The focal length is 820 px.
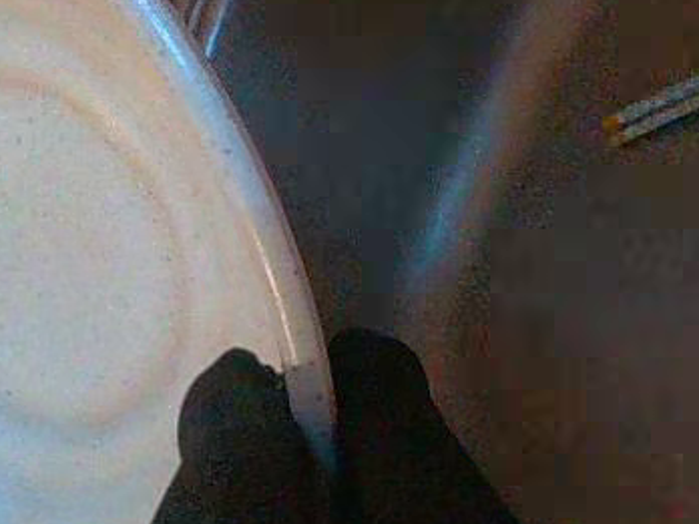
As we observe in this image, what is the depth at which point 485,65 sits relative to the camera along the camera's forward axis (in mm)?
441

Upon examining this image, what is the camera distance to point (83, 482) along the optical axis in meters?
0.147

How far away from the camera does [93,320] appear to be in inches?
5.43

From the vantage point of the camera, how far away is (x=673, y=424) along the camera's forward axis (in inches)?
12.92

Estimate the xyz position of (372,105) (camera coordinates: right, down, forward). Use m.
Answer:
(0.011, -0.078, 0.425)

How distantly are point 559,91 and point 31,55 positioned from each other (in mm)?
350

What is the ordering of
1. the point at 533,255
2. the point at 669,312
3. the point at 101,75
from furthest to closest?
the point at 533,255
the point at 669,312
the point at 101,75

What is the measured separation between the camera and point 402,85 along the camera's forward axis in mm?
429

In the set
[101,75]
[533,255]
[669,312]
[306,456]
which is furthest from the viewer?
[533,255]

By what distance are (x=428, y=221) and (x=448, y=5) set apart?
0.110 metres

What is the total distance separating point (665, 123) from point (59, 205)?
0.308 metres

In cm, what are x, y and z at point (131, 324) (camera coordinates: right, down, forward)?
(-3.7, 1.1, 13.4)

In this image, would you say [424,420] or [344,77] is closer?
[424,420]

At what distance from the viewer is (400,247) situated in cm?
44.2

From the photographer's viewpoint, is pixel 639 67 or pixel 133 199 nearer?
pixel 133 199

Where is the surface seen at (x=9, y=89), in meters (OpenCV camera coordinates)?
(-0.053, -0.027, 0.122)

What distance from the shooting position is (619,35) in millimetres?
408

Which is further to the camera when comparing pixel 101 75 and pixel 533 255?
pixel 533 255

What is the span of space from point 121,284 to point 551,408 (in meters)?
0.282

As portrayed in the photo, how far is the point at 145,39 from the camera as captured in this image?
67mm

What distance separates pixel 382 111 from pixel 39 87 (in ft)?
1.045

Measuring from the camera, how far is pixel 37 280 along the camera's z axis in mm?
140

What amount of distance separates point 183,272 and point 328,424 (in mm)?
50
